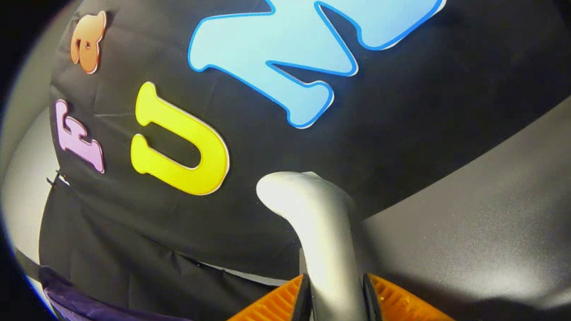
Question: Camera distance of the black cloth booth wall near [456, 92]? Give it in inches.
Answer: About 10.9 inches.

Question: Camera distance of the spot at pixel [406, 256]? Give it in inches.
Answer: About 5.5 inches.

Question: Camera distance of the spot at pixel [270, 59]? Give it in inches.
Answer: About 13.5 inches.

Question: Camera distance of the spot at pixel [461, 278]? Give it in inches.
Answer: About 3.7 inches.

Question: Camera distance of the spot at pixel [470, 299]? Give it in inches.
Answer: About 3.1 inches.

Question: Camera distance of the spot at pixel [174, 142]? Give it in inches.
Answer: About 20.8 inches.

